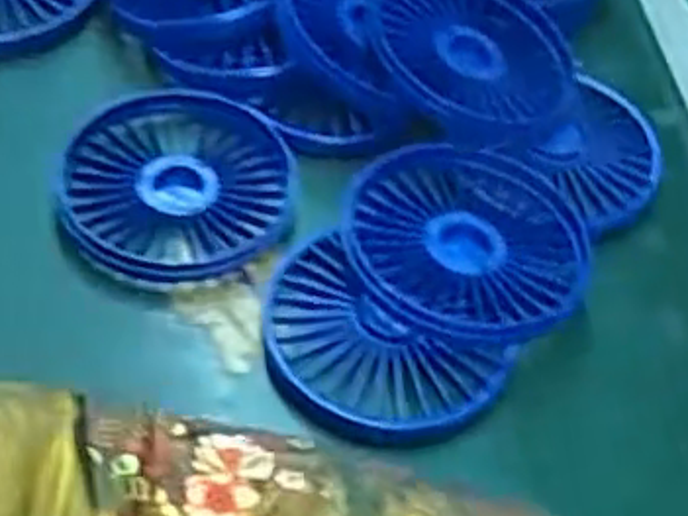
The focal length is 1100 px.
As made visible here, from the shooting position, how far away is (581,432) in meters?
0.380

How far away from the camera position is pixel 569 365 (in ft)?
1.291

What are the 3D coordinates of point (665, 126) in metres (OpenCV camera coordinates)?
(0.136, -0.056, 0.467)

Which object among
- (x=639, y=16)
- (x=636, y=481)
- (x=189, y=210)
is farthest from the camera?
(x=639, y=16)

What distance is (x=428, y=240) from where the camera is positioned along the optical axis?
1.283 feet

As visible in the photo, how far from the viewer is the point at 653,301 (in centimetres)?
40.9

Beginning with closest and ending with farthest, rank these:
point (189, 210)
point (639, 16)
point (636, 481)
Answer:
1. point (636, 481)
2. point (189, 210)
3. point (639, 16)

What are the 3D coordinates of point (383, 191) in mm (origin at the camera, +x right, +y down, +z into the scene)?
(14, -24, 403)

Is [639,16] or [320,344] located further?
[639,16]

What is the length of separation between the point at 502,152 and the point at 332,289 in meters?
0.090

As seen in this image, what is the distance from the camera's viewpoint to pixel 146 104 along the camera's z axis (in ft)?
1.406

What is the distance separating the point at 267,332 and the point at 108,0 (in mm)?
169

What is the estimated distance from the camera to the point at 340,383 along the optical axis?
0.368m

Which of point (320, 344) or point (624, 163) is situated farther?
point (624, 163)

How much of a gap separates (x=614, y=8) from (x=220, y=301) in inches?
9.27

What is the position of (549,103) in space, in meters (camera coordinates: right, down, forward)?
(0.083, -0.062, 0.445)

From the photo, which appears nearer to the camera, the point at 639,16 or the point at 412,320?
the point at 412,320

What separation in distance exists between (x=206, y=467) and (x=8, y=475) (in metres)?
0.047

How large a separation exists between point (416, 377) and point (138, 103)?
155 mm

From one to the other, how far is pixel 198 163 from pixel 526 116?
12.6 cm

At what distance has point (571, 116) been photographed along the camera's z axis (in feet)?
1.469

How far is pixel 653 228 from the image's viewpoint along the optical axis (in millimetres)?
428

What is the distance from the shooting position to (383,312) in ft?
1.231
